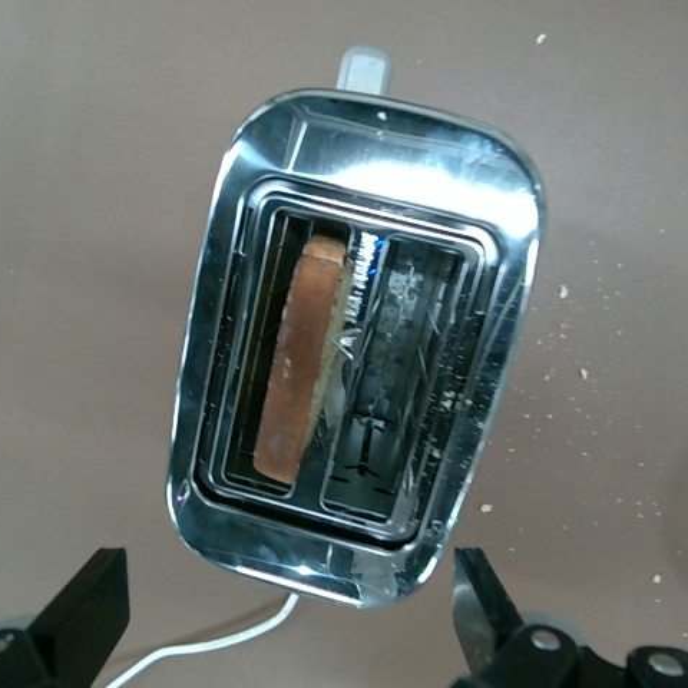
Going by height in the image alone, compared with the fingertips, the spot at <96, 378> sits higher.
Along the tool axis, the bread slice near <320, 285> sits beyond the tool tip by 6.5 centimetres.
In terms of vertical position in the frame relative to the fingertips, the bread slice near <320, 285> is further up.
